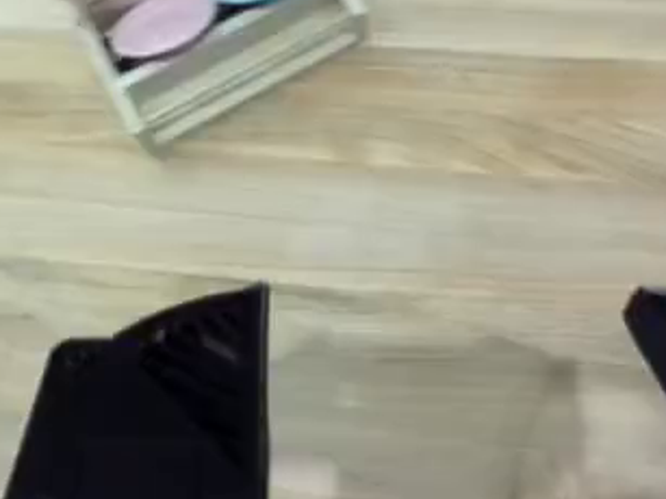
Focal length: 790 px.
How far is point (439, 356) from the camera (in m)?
0.529
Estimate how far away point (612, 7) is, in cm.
56.9
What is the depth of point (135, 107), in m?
0.571
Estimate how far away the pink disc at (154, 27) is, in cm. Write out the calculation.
True size ≈ 8.0 cm
Opposite edges: (111, 46), (213, 2)
Apparent size = √((213 − 111)² + (46 − 2)²) = 111 px
Depth = focal length × true size / apparent size = 790 × 8.0 / 111 = 56.9 cm
